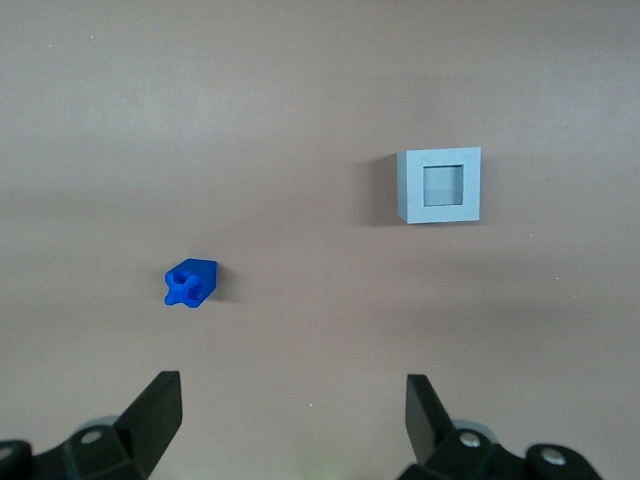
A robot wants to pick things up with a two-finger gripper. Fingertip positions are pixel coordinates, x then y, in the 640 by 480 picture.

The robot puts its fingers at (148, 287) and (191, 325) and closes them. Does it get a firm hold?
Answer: No

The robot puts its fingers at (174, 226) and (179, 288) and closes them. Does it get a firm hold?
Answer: No

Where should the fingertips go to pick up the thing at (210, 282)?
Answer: [[158, 283], [218, 288]]

